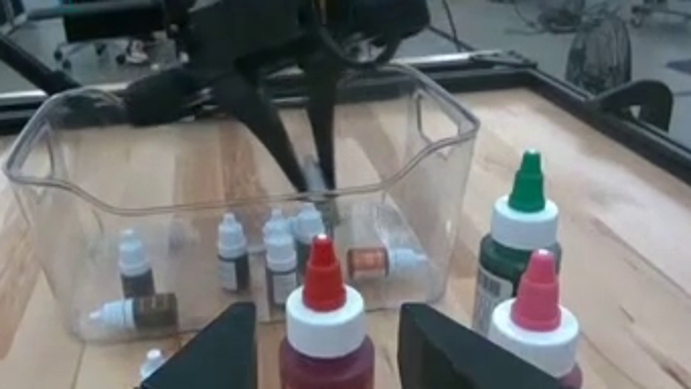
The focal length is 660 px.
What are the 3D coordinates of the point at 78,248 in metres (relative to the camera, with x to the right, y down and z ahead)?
(-0.136, 0.027, 0.319)

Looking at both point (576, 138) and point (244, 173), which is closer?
point (244, 173)

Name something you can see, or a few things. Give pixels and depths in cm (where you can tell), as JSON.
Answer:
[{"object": "red bottle", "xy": [325, 383], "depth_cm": 22.4}, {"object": "pink bottle", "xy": [535, 319], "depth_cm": 21.5}, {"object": "green bottle", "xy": [517, 242]}]

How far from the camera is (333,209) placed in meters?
0.335

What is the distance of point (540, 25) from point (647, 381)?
136.98 inches

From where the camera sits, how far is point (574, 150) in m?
0.619

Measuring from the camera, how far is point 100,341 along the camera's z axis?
0.350 meters

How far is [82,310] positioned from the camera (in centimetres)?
34.1

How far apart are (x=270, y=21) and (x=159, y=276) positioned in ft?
0.476

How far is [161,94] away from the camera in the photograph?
37.5 cm

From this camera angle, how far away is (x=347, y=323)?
22.0 centimetres

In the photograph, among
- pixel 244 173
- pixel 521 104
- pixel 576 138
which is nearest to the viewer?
pixel 244 173

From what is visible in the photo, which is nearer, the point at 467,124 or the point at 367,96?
the point at 467,124

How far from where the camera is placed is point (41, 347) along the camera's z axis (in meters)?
0.344

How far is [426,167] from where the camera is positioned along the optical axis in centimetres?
34.3

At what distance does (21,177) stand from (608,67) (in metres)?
2.608

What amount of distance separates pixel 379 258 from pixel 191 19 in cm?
16.1

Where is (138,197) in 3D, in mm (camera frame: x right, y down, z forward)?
(-169, 2, 518)
